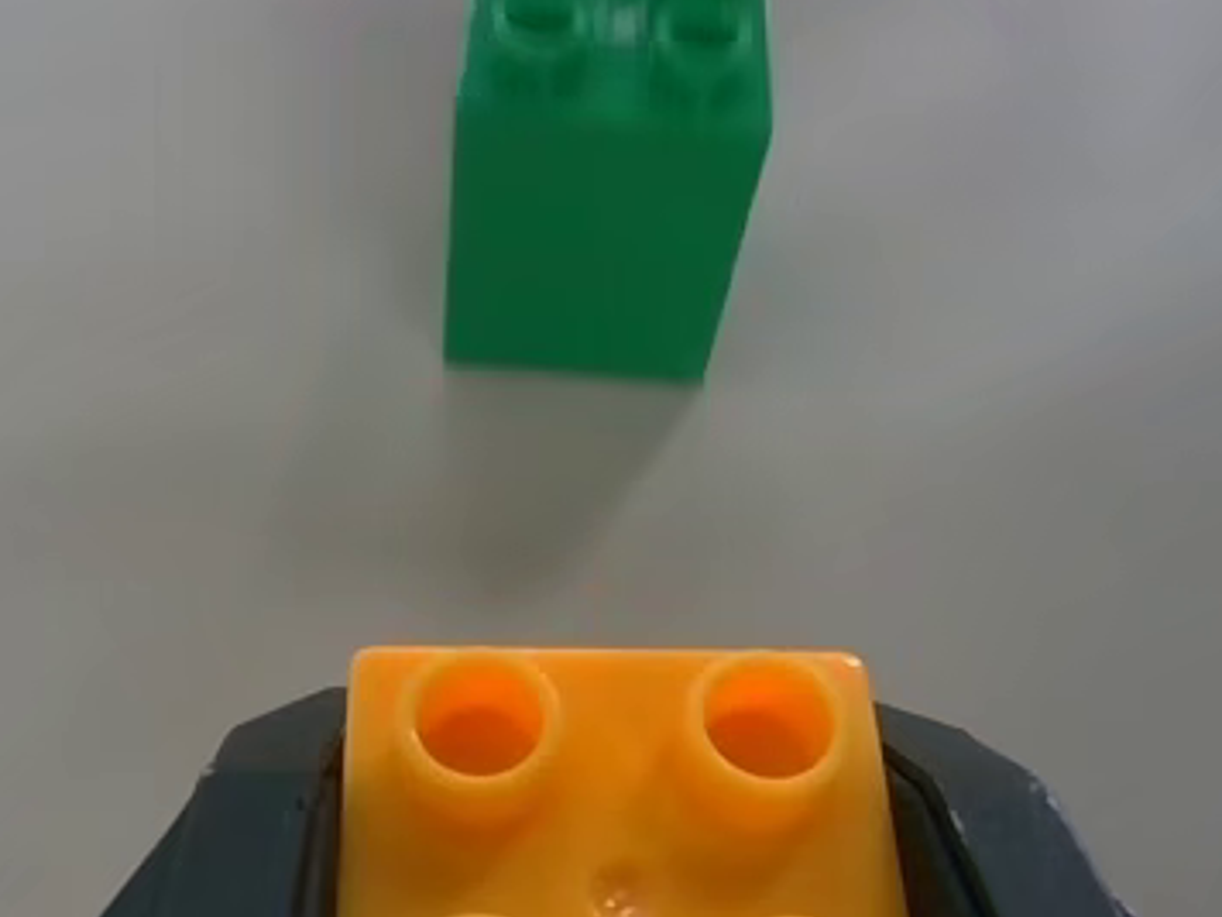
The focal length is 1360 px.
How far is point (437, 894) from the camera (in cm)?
7.8
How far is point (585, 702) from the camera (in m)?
0.08
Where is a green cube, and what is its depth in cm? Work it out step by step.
Pixel: (616, 94)
Edges: (459, 122), (763, 149)
Span in pixels = √((763 - 459)² + (149 - 122)²) = 305 px
Real span ≈ 2.9 cm
Distance = focal length · real span / span in pixels = 1360 · 2.9 / 305 = 12.9 cm
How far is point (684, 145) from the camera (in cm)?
13.0
